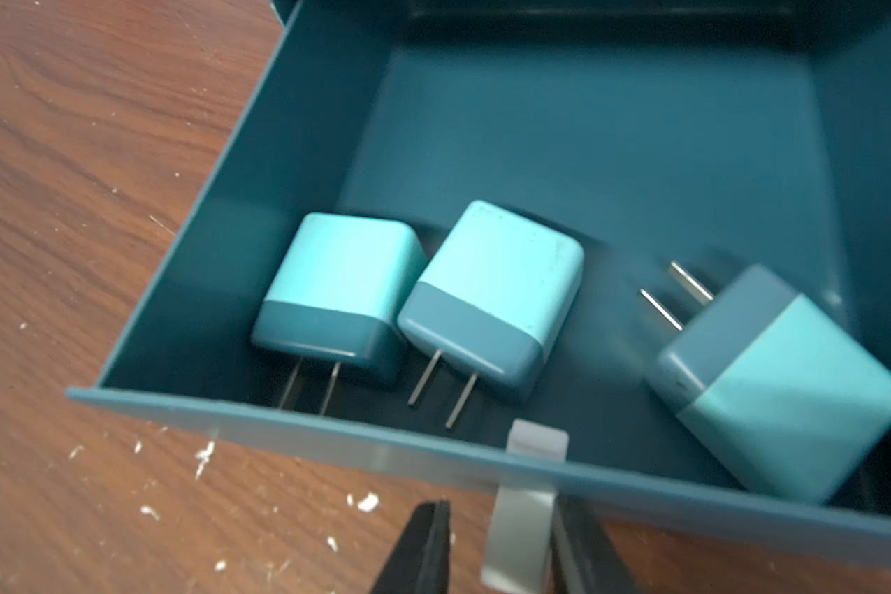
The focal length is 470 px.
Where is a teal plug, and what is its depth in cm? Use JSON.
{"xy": [763, 377], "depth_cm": 11.9}
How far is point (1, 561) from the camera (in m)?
0.147
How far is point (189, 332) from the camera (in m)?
0.127
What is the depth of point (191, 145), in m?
0.231
